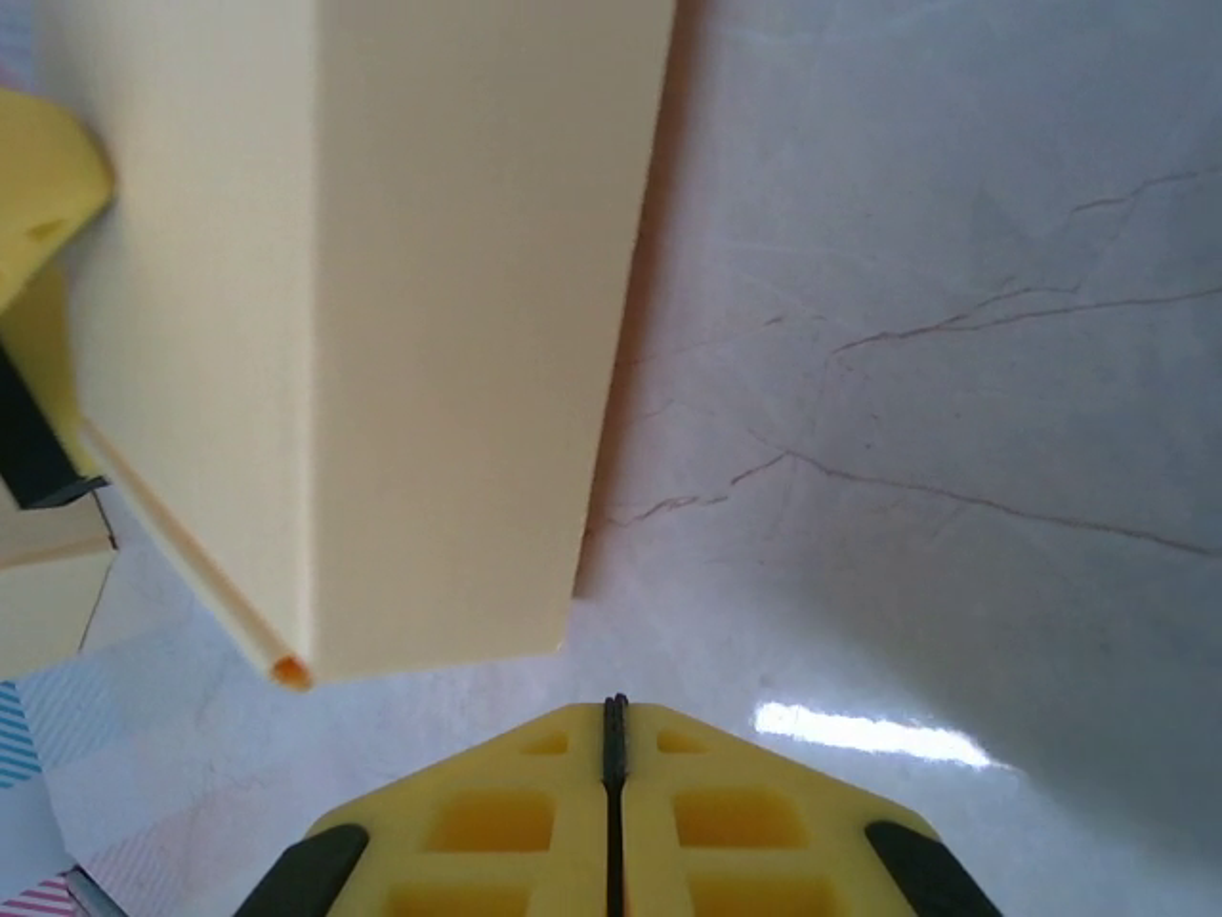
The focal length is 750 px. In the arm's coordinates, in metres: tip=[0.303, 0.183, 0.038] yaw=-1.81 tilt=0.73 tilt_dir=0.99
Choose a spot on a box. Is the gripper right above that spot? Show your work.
Box: pixel (384, 325)
Spot straight below the gripper: (728, 661)
Error right in the picture ≈ -0.025 m
Error up in the picture ≈ 0.051 m
Picture right, in the arm's axes = (cos(yaw), sin(yaw)) = (cos(-1.81), sin(-1.81)) = (-0.237, -0.972)
Picture up, in the arm's axes = (-sin(yaw), cos(yaw)) = (0.972, -0.237)
Move = error right × picture right + error up × picture up = -0.025 × (-0.237, -0.972) + 0.051 × (0.972, -0.237) = (0.055, 0.012) m
Goal = tip + move = (0.303, 0.183) + (0.055, 0.012) = (0.358, 0.195) m
Length of the move = √(0.055² + 0.012²) = 0.056 m
Lined up (within 0.02 m)? 0.056 ≥ 0.02, so no
